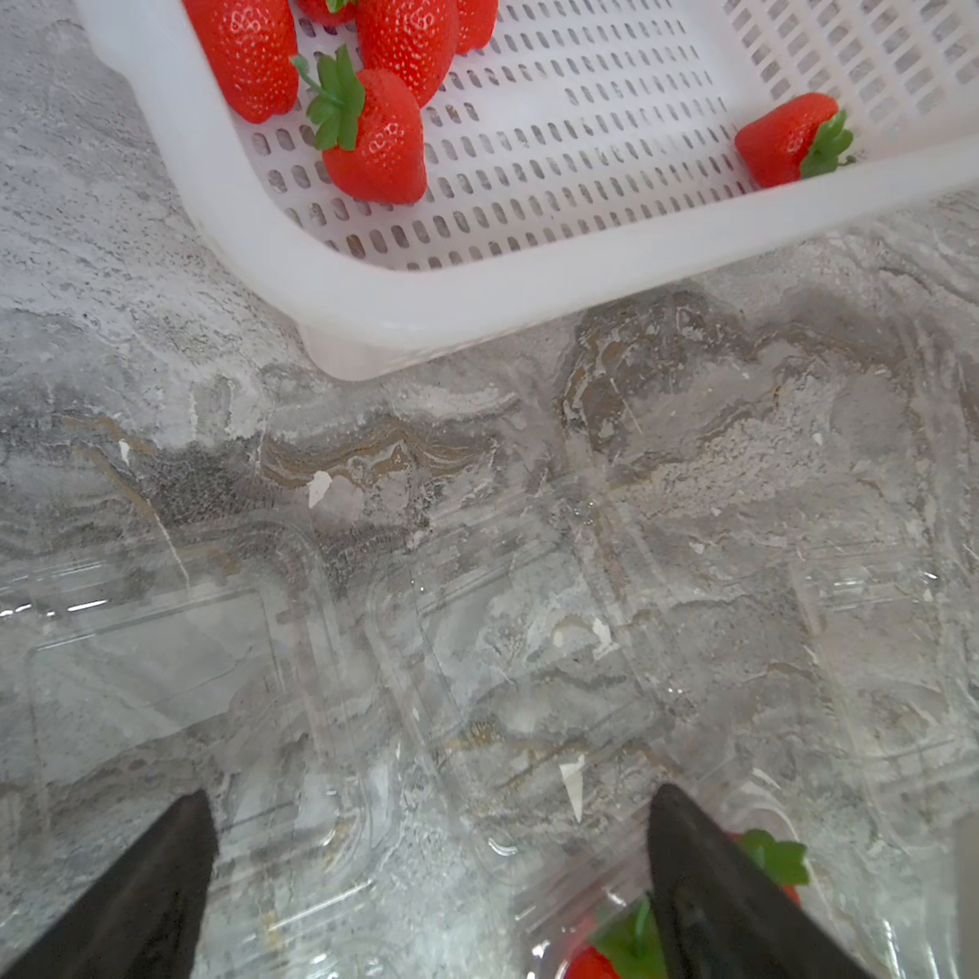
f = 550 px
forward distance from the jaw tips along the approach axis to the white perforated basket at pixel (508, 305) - 5.0 cm
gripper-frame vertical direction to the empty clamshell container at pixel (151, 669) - down
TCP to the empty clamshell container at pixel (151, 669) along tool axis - 6.2 cm
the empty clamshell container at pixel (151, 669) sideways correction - left: 8.2 cm
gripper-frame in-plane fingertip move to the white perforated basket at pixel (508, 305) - right: 1.5 cm; up: 7.1 cm
